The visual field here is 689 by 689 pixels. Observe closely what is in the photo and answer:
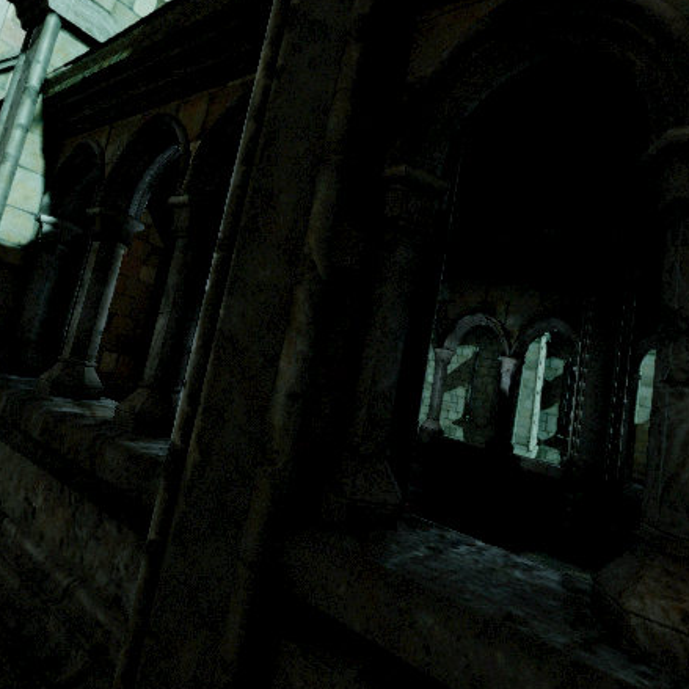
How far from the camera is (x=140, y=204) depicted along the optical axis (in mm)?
3339

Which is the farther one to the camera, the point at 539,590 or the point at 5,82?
the point at 5,82

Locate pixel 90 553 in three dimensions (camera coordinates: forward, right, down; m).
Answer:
(2.30, -1.18, 0.95)

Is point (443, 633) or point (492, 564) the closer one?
point (443, 633)

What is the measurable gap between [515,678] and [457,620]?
0.14 metres

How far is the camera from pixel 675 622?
4.04ft

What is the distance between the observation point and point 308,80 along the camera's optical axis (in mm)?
1690

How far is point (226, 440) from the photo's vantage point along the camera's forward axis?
161 centimetres

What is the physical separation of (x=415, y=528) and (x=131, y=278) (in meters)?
11.1

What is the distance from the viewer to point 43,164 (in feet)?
12.0

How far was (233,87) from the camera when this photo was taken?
2549 mm

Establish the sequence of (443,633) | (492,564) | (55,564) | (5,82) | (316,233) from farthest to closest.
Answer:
(5,82) > (55,564) > (492,564) > (316,233) > (443,633)

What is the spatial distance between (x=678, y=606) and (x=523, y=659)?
1.23ft

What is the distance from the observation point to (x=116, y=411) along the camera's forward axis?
2532 mm

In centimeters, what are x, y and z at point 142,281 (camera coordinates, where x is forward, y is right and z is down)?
(1163, -495, -154)

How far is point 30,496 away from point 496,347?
17787 millimetres

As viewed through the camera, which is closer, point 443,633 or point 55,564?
point 443,633

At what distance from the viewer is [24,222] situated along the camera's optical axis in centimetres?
360

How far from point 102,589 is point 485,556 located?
5.29 ft

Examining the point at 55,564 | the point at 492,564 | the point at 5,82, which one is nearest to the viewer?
the point at 492,564

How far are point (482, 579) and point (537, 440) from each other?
57.3 feet

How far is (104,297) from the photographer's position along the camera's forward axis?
10.5ft

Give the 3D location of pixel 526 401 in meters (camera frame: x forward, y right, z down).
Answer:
(17.71, 5.87, 1.74)
